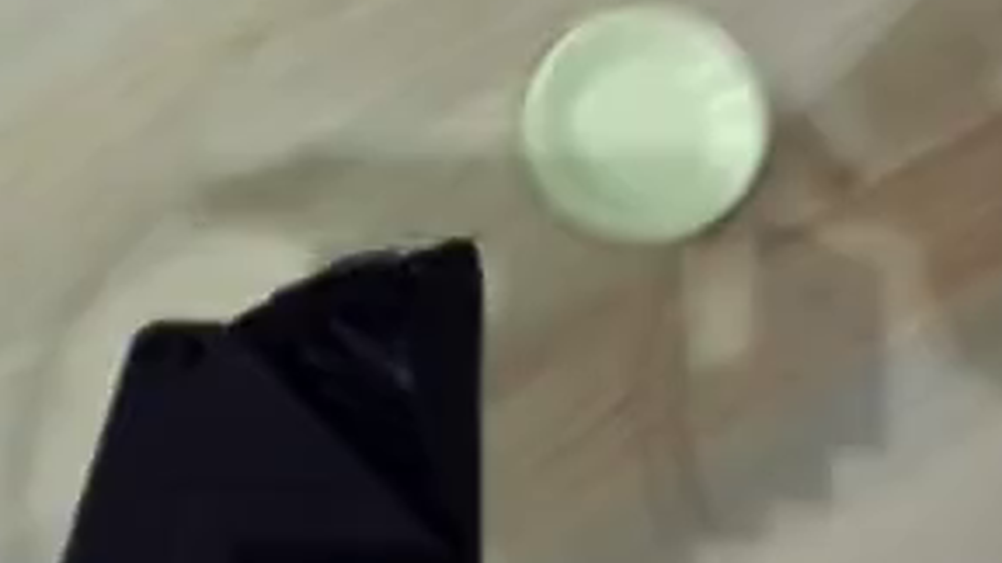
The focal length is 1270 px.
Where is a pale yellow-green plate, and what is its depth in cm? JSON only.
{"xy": [648, 105], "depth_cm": 42.7}
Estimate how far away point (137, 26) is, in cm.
42.5
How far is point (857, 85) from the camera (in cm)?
43.7
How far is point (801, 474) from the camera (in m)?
0.421
